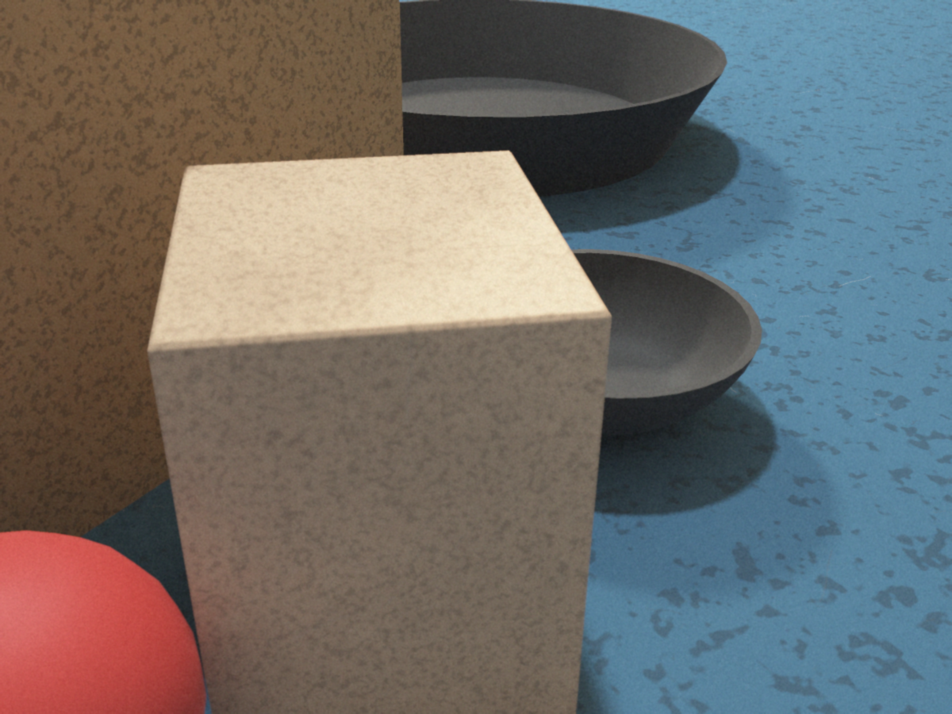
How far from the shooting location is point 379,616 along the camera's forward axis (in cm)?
18.5

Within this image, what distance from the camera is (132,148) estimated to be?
236 mm

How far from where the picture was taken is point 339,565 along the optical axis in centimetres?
17.8

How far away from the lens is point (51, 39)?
0.210m

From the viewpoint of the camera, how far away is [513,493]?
0.578ft

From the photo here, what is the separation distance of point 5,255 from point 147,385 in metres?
0.056

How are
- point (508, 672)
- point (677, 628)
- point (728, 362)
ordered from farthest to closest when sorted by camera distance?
point (728, 362), point (677, 628), point (508, 672)

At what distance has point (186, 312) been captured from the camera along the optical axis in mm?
159

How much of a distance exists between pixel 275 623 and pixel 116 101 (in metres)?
0.124

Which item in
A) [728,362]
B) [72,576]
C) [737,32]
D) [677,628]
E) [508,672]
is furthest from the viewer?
[737,32]

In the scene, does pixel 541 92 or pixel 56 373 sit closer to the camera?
pixel 56 373

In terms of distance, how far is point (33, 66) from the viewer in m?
0.209

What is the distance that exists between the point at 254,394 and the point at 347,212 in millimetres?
52

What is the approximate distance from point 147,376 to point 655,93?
38.3cm

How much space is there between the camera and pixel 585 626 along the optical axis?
232mm

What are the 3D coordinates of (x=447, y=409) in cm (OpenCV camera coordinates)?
(-0.5, 0.9, 16.5)

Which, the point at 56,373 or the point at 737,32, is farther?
the point at 737,32

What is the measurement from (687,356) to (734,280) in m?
0.080

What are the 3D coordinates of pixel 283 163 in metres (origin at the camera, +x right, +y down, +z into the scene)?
(-0.041, -0.042, 0.218)

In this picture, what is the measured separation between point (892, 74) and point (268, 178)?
557 millimetres

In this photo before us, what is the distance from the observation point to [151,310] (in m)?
0.255

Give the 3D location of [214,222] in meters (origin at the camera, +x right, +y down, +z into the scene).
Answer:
(-0.049, -0.025, 0.190)
